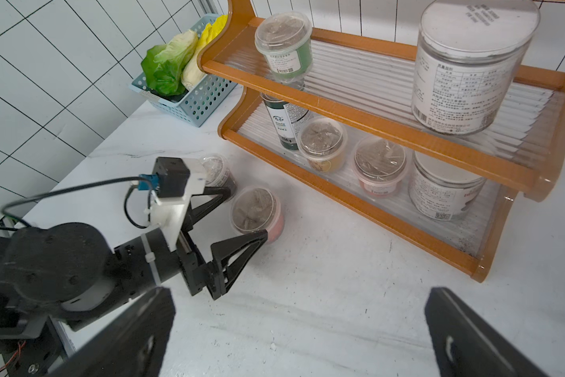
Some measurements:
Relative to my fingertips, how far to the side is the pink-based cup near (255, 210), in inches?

Roughly 2.7 in to the left.

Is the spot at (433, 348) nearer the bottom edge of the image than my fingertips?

Yes.

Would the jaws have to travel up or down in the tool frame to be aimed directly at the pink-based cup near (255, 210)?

It's down in the gripper's frame.

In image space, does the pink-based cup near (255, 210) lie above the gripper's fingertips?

Yes.

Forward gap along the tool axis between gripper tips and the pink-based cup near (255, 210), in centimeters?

25.6 cm in the pointing direction.

